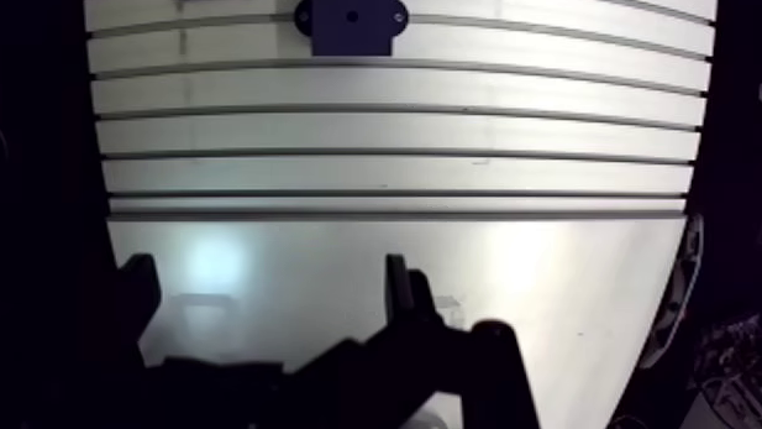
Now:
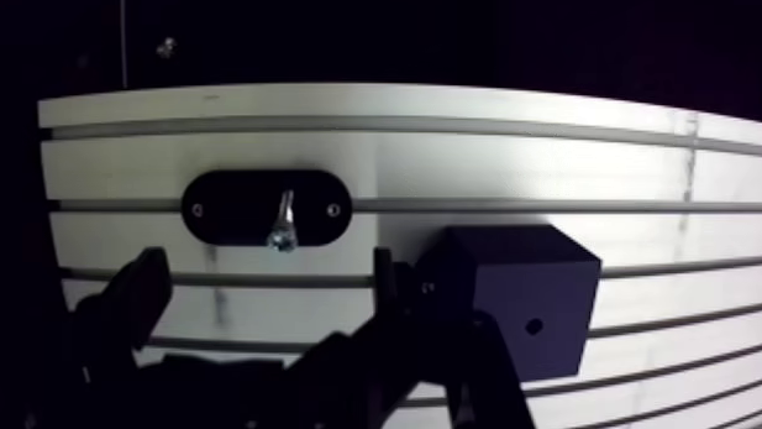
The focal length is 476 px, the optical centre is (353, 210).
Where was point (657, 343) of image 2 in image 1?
[494, 83]
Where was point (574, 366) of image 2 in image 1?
[387, 50]
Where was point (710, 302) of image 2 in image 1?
[540, 59]
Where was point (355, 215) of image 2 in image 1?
out of view
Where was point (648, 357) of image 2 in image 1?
[489, 95]
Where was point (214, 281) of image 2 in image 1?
[180, 25]
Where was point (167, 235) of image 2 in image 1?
[155, 0]
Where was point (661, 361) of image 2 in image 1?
[502, 101]
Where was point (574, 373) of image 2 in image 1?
[388, 55]
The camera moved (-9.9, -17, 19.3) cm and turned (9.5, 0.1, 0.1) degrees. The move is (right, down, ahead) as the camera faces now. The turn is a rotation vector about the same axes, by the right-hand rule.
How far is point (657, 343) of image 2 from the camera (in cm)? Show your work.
In image 1: (494, 83)
Lens distortion: too large to triangulate
Depth by eye: about 32.8 cm
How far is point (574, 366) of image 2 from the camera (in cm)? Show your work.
In image 1: (387, 50)
Lens distortion: too large to triangulate
Depth by eye: about 24.5 cm
